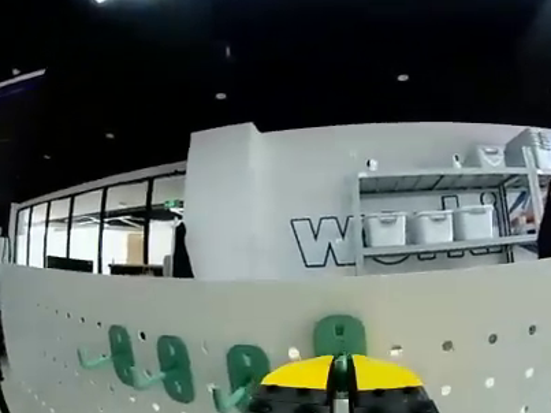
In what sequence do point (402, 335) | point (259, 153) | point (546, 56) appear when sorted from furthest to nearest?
point (259, 153)
point (546, 56)
point (402, 335)

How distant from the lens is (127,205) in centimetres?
414.6

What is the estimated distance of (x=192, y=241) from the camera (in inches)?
107.85

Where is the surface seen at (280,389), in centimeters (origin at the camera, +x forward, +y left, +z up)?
(7.4, 0.1, -5.4)

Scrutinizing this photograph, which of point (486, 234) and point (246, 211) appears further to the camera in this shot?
point (246, 211)

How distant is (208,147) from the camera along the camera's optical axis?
9.712 ft

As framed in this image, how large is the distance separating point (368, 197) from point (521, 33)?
6.649ft

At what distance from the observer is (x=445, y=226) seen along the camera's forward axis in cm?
188.3

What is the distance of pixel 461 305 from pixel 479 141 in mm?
3057

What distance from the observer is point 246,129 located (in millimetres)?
2912

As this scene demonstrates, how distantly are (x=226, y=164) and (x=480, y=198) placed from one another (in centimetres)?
254.2

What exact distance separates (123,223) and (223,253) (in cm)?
243.7

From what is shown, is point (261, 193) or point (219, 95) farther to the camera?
point (261, 193)

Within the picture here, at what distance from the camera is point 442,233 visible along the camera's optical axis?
187.7 cm

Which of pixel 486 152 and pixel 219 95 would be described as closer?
pixel 486 152

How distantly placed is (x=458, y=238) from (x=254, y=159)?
2005mm

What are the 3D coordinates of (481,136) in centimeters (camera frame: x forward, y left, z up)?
(236.3, -207.1, 77.3)

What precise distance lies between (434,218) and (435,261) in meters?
0.604

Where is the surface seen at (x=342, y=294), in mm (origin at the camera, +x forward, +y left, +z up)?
(132, -31, -43)

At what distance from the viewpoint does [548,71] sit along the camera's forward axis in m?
1.514

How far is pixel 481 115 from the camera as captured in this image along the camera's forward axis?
231.3 centimetres

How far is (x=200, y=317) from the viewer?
0.152 meters

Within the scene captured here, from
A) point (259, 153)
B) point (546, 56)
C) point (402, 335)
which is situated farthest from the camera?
point (259, 153)
